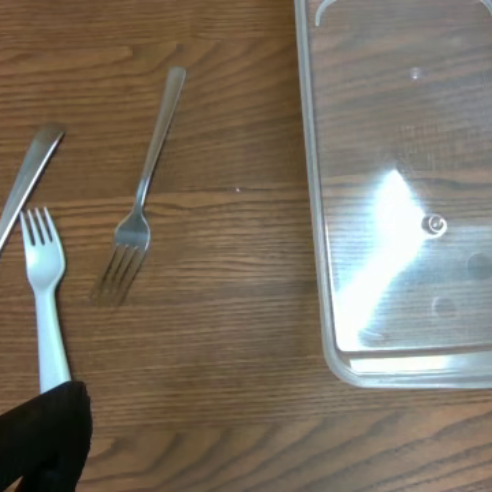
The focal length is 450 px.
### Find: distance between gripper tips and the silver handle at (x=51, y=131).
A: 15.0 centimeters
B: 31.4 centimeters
B

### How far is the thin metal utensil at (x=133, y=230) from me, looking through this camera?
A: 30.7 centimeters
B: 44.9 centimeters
A

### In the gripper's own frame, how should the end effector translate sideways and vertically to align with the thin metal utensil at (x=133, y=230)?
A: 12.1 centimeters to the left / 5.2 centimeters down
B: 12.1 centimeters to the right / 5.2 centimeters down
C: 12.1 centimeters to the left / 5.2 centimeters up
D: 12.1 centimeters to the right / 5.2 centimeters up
A

